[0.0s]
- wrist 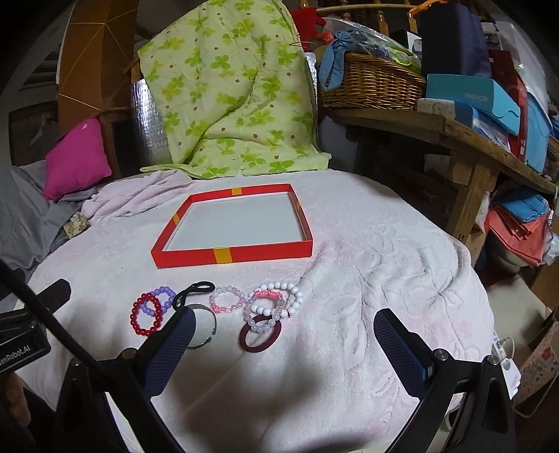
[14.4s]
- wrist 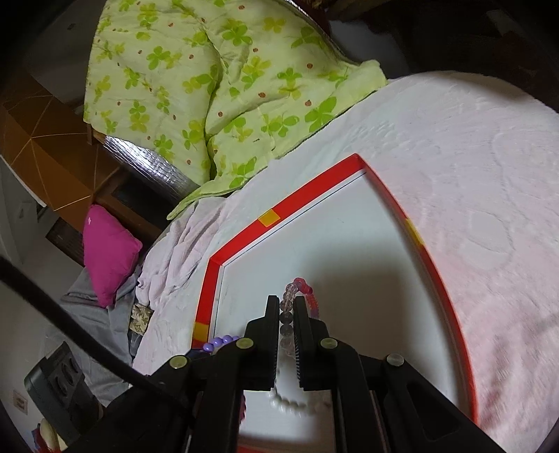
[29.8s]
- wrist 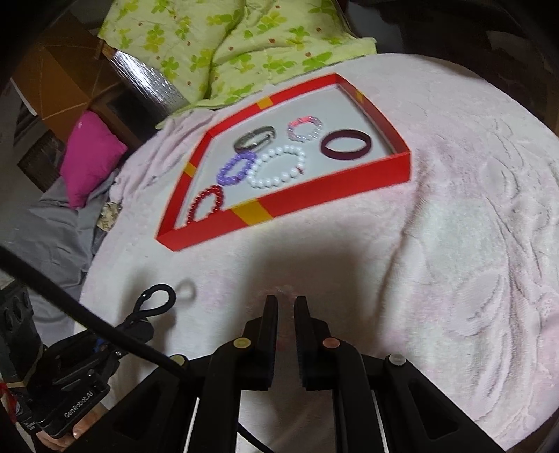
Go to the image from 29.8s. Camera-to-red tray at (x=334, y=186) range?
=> Roughly 6.1 in.
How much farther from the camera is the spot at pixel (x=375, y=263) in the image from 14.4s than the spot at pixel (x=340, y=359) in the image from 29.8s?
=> 3.7 in.
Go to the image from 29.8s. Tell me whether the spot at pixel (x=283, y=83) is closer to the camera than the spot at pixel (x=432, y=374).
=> No.
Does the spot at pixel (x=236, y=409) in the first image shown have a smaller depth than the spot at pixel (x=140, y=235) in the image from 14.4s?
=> Yes.
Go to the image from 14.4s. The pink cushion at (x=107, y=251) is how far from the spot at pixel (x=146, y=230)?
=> Roughly 8.1 in.
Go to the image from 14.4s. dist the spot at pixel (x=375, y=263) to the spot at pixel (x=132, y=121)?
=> Roughly 38.0 in.
